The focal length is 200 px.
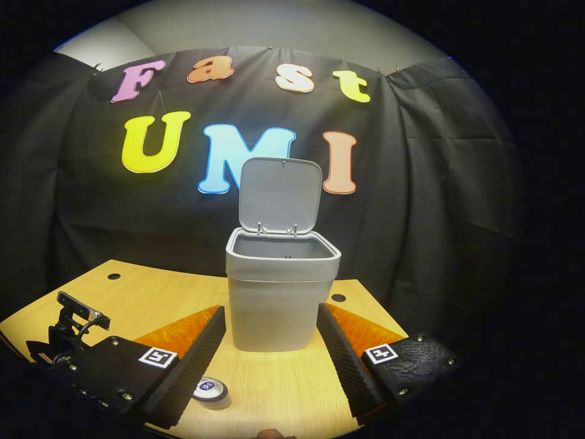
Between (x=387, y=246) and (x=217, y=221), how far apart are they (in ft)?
2.41

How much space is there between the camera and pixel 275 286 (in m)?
0.30

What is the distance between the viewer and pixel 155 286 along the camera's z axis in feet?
1.61

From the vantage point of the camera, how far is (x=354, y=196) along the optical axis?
0.76 m

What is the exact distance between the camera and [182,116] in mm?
548

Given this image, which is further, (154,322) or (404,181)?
(404,181)

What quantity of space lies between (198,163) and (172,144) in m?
0.14

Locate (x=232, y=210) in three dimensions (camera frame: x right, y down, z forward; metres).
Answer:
(-0.206, -0.035, 0.648)

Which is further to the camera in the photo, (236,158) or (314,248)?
(236,158)

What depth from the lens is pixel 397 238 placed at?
2.639 feet

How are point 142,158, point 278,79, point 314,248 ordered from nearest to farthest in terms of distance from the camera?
point 314,248
point 142,158
point 278,79

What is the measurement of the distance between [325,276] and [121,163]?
819 millimetres

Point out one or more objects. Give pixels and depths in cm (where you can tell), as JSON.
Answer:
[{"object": "table", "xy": [276, 378]}, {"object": "bin", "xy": [282, 305], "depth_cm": 31.0}]

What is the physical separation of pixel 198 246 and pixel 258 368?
0.51 m

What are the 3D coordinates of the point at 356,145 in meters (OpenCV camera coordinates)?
(0.274, -0.351, 0.734)

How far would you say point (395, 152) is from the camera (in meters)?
0.77

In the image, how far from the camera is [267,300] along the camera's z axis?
302 millimetres

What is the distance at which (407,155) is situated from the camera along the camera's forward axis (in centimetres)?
77.0
